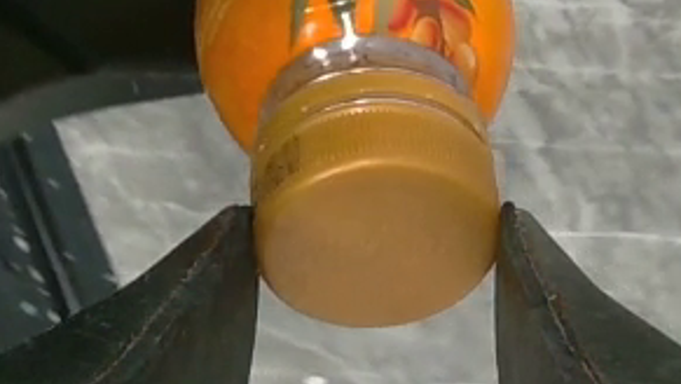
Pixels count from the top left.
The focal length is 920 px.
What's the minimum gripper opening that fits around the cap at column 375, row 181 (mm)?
37 mm.
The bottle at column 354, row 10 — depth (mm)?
153 mm.
